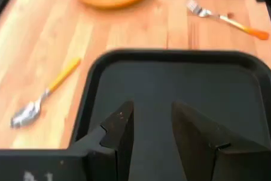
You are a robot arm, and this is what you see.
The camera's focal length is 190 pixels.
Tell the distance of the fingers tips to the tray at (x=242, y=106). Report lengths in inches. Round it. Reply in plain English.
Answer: Straight-line range from the fingertips to the tray at (x=242, y=106): 12 inches.
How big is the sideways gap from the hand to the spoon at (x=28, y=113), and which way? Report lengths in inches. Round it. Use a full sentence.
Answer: The arm's lateral step to align the jaws with the spoon at (x=28, y=113) is 9 inches to the left.
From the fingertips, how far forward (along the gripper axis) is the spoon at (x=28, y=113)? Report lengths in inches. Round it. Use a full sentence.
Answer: Along where the gripper points, the separation between its tips and the spoon at (x=28, y=113) is 9 inches.
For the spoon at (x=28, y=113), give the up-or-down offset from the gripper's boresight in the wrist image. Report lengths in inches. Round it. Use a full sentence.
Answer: The up/down offset of the spoon at (x=28, y=113) from the tool axis, in the end effector's frame, is 5 inches down.
